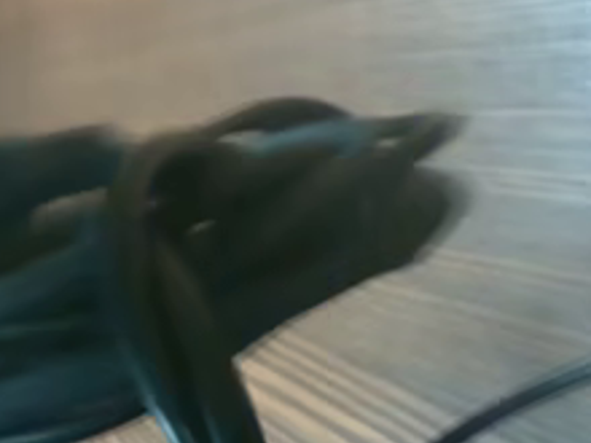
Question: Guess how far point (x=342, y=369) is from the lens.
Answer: Maybe 25.5cm.

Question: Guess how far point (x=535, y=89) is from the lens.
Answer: Maybe 19.5cm.

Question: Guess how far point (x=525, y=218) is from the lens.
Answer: Maybe 19.7cm.

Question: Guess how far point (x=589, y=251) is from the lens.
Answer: Maybe 18.2cm.

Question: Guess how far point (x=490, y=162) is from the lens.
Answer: Maybe 20.7cm.

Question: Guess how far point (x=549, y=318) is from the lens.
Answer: Maybe 19.1cm.

